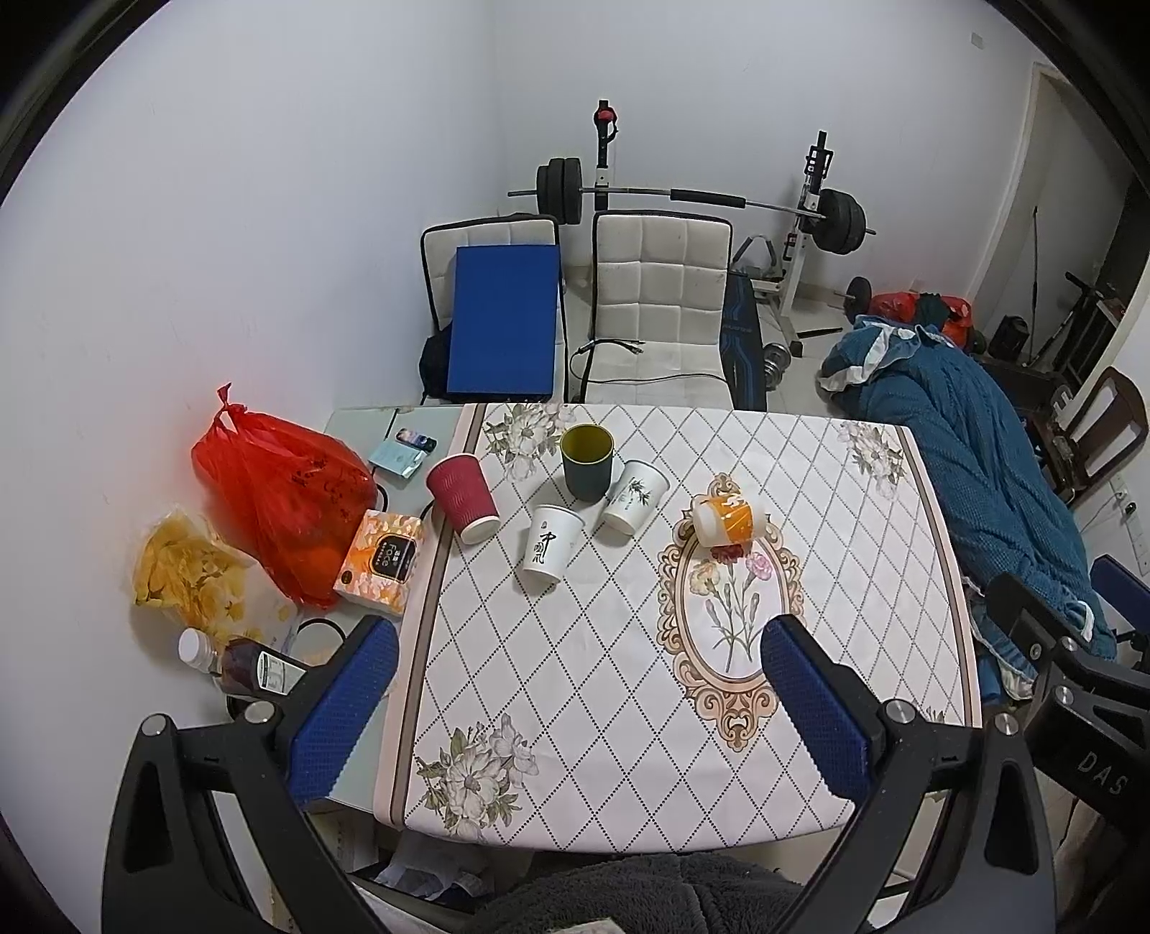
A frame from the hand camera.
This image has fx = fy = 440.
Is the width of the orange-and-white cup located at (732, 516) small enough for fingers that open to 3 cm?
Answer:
Nope.
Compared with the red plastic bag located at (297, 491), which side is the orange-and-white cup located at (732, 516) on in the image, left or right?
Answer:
Right.
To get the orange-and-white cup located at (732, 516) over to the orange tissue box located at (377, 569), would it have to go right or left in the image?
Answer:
Left.
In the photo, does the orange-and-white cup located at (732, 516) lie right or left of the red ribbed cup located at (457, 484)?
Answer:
Right.
